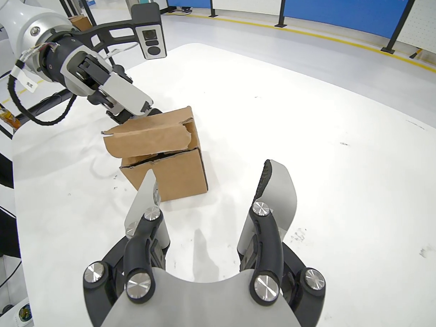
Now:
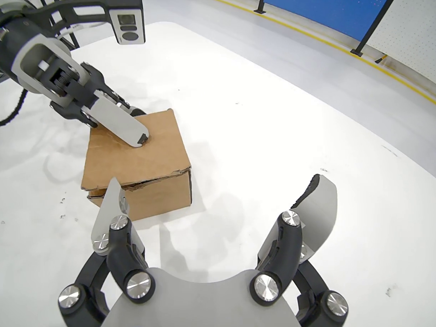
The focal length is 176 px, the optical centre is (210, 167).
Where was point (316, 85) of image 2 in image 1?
[345, 86]
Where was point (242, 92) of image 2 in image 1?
[260, 88]
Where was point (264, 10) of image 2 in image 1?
[285, 24]
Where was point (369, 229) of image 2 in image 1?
[396, 195]
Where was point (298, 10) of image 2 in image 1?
[319, 18]
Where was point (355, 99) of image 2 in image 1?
[392, 96]
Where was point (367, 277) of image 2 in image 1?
[396, 239]
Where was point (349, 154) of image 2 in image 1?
[370, 130]
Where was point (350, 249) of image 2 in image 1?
[375, 213]
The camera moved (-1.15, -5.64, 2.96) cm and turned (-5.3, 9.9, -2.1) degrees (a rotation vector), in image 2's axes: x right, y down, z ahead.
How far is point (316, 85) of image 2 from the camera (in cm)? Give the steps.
Same point in image 1: (345, 86)
Lens distortion: too large to triangulate
Depth by eye: about 144.8 cm
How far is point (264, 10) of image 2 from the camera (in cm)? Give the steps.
Same point in image 1: (285, 24)
Lens distortion: too large to triangulate
Depth by eye: about 216.9 cm
